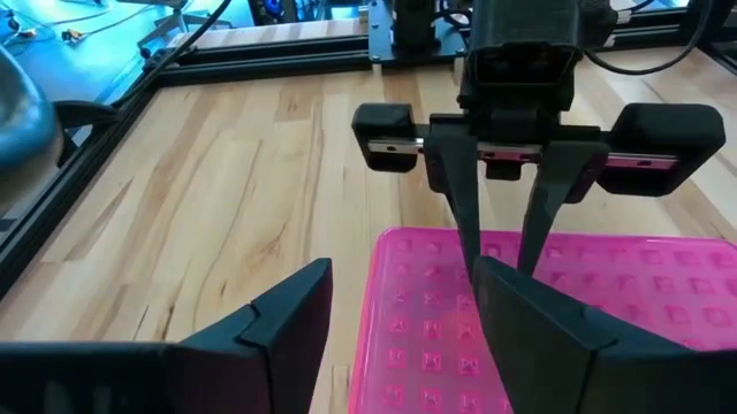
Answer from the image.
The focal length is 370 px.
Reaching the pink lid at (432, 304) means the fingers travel 0.9 inches to the right, 2.4 inches down and 3.0 inches forward.
